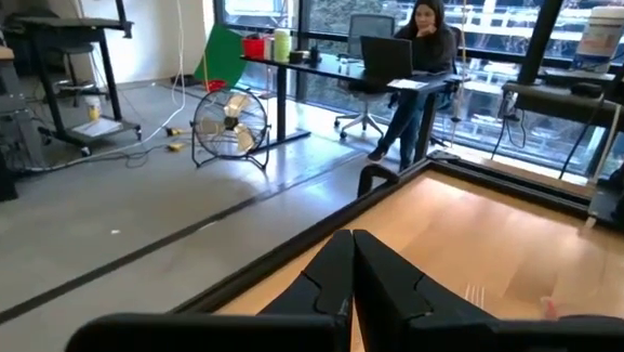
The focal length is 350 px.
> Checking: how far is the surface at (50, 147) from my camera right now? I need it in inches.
106.5
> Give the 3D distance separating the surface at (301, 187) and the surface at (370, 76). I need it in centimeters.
84.9
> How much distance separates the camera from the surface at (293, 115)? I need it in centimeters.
382.3
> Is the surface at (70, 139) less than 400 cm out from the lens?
yep
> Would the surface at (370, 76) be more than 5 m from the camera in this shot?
nope
